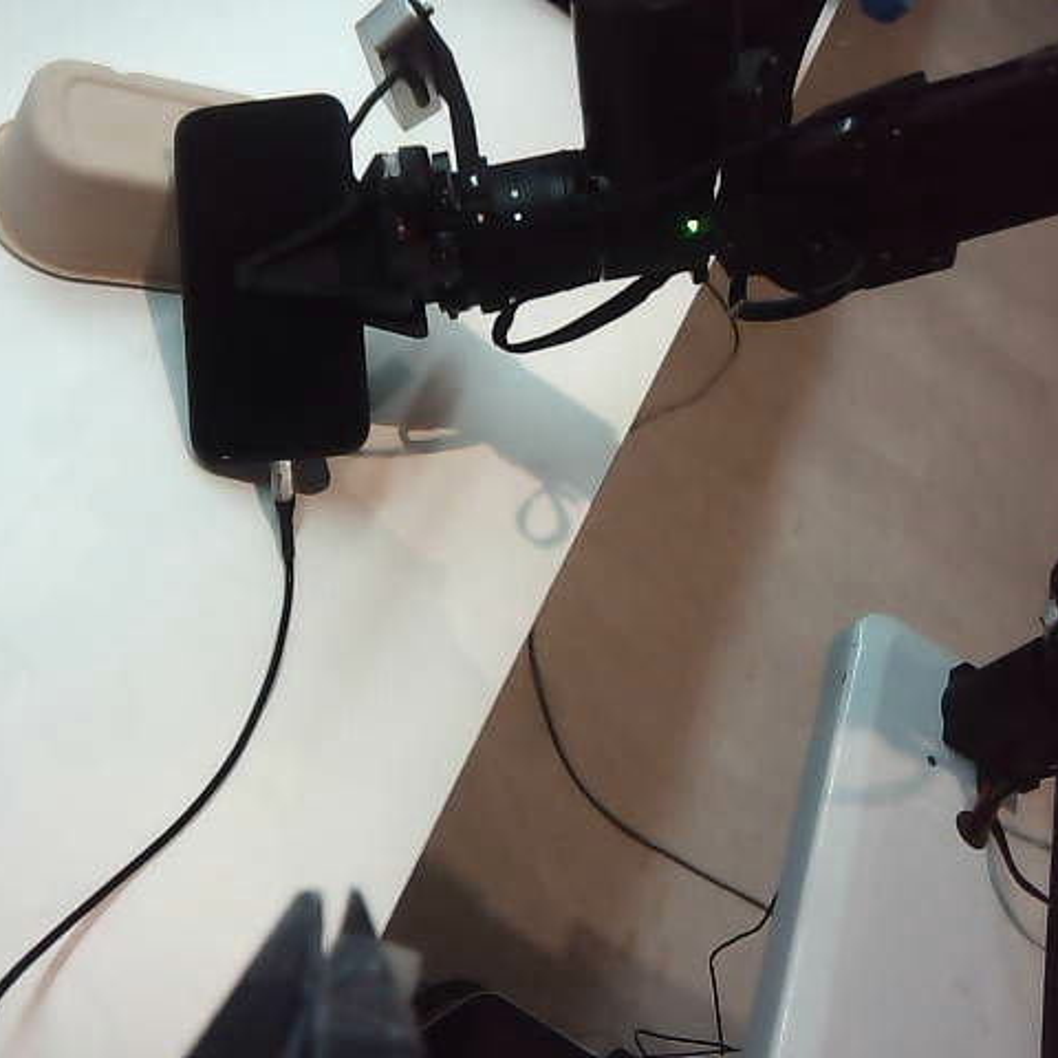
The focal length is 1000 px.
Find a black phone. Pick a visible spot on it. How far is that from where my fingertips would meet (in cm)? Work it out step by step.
Where the fingertips would meet: pixel (330, 932), depth ~ 9.5 cm
Black phone: pixel (274, 364), depth ~ 44.7 cm
Forward = object depth - fingertip depth = 44.7 - 9.5 = 35.2 cm
Right of the fingertips ~ -6.0 cm
Down from the fingertips ~ -11.3 cm
Total distance = sqrt(forward**2 + right**2 + down**2) = sqrt(35.2**2 + (-6.0)**2 + (-11.3)**2) = 37.5 cm
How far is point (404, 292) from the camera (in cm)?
42.9
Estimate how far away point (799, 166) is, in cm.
36.9
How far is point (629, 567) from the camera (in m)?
1.514
